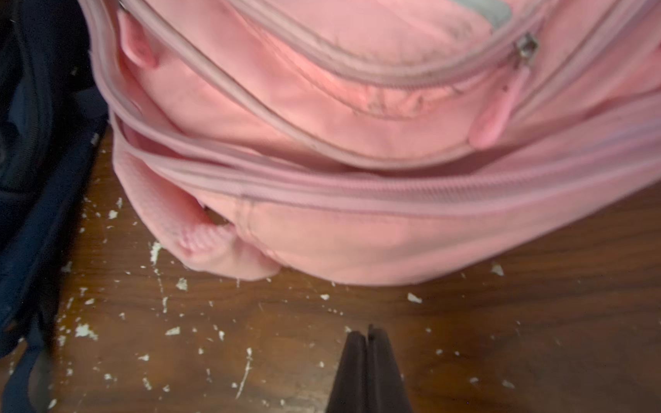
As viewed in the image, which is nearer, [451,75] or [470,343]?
[451,75]

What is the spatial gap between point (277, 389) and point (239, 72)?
0.552ft

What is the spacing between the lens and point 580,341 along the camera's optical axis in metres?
0.123

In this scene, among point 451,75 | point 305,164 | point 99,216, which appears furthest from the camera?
point 99,216

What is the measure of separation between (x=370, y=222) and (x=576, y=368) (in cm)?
12.1

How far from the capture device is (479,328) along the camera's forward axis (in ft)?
0.464

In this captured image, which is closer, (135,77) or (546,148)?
(546,148)

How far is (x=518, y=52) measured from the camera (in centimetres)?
9.6

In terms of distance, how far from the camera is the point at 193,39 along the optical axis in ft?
0.420

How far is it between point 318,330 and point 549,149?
0.499 ft

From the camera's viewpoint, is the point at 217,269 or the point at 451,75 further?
the point at 217,269

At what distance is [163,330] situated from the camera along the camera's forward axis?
193 millimetres

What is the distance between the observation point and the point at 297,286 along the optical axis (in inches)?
6.90

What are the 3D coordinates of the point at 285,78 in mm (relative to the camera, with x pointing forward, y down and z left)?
(125, -58, 21)

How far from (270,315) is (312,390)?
0.160ft

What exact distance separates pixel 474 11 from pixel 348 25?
4.8 centimetres

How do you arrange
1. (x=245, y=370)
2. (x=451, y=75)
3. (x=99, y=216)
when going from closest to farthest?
(x=451, y=75)
(x=245, y=370)
(x=99, y=216)

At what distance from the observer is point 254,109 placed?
127 millimetres

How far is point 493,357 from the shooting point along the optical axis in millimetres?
135

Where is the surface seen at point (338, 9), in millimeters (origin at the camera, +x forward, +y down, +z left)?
(103, -75, -3)

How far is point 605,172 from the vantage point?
96 mm

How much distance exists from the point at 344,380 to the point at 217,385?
0.138m

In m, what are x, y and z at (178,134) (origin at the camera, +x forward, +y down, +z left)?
(0.144, -0.036, 0.081)
